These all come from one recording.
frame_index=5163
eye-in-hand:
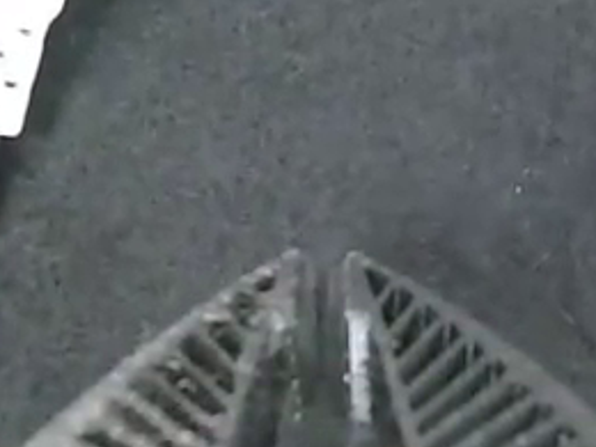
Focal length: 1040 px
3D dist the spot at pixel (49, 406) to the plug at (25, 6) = 2.1 in
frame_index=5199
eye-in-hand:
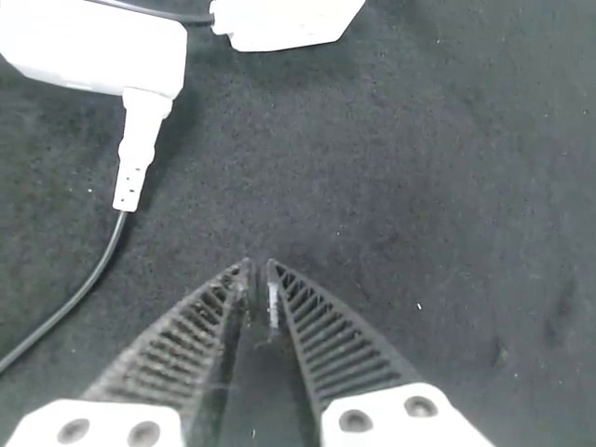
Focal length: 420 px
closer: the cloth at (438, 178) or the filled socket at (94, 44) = the filled socket
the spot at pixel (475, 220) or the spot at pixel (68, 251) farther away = the spot at pixel (475, 220)
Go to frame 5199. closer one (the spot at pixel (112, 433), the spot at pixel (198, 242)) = the spot at pixel (112, 433)
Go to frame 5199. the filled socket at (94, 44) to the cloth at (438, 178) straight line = 5.7 in
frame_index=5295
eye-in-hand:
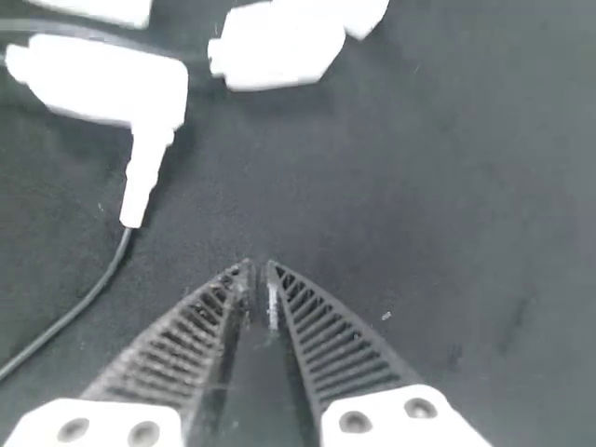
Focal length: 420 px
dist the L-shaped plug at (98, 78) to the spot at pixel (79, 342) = 3.6 in
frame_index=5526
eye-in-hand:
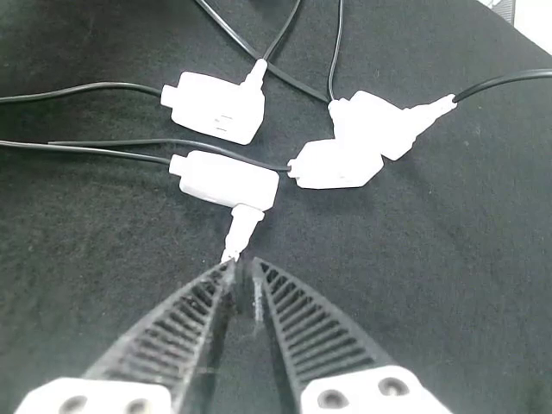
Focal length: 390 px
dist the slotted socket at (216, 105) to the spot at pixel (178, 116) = 0.9 in
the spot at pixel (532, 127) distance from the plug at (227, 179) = 11.5 in
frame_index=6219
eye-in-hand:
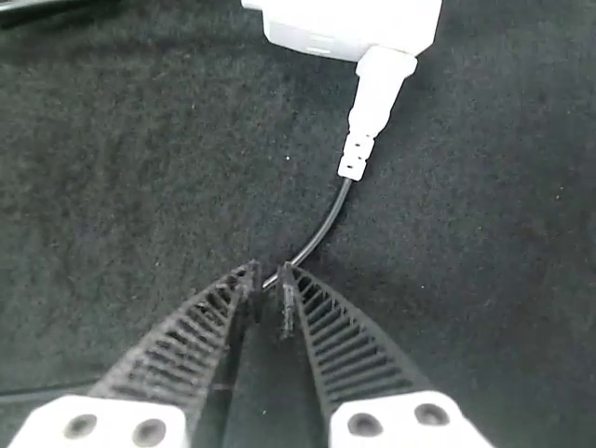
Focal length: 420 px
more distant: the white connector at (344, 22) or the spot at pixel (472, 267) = the spot at pixel (472, 267)
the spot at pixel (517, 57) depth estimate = 5.7 in
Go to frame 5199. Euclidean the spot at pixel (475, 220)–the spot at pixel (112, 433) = 6.9 in
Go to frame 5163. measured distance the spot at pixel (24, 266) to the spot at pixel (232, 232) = 1.1 in
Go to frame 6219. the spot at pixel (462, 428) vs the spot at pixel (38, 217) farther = the spot at pixel (38, 217)
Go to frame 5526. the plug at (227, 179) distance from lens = 7.5 in
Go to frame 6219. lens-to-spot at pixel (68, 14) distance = 5.2 in
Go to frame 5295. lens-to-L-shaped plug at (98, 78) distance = 5.3 in
